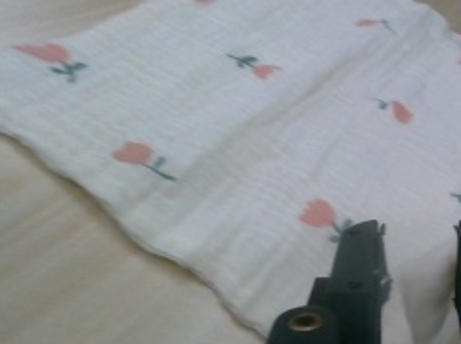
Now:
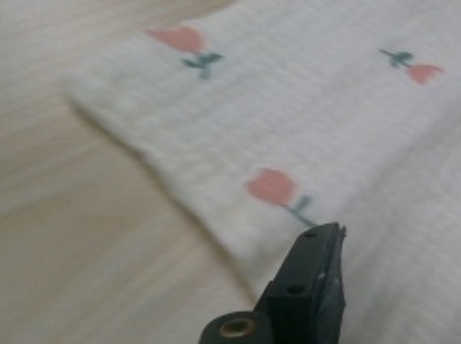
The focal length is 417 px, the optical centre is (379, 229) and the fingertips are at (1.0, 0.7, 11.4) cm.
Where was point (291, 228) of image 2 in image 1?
[151, 179]
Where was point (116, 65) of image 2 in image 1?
out of view
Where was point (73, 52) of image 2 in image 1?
out of view
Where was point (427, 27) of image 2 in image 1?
[269, 37]
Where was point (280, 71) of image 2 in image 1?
[139, 74]
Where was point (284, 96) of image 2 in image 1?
[143, 92]
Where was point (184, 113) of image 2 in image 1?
[55, 107]
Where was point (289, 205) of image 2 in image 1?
[148, 164]
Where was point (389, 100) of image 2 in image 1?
[235, 91]
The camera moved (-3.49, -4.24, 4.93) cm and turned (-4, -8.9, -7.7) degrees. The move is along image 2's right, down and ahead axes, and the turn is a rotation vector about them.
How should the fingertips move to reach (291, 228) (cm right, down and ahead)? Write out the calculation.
In image 1: (151, 179)
Lens distortion: small
With the camera's turn undone = (151, 179) rotated by (4, 8.9, 7.7) degrees = (237, 129)
Shift in y = 129 − 228 = -99 px
Pixels from centre = 129 − 229 = -100 px
Depth = (focal length × move down − pixels from centre × move ahead) ÷ shift = (417 × (-4.24) − (-100) × 4.93) ÷ (-99) = (-1768.08 − (-493)) ÷ (-99) = -1275.08 ÷ (-99) = 12.9 cm
Right of the camera = (x − centre x) × depth ÷ focal length = (291 − 379) × 12.9 ÷ 417 = -2.7 cm
Down from the camera = (y − centre y) × depth ÷ focal length = (228 − 229) × 12.9 ÷ 417 = 0.0 cm
Offset = (right, down, depth) − fingertips = (-2.7, 0.0, 12.9) − (1.0, 0.7, 11.4) = (-3.7, -0.7, 1.5) cm
Between the fingers? no
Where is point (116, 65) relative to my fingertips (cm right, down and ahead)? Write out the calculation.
In image 1: out of view, so can't triangulate
Estimated depth ≈ 14.4 cm
Right of the camera ≈ -9.2 cm
Down from the camera ≈ -5.8 cm
Offset = (right, down, depth) − fingertips = (-9.2, -5.8, 14.4) − (1.0, 0.7, 11.4) = (-10.2, -6.5, 3.0) cm
Between the fingers? no
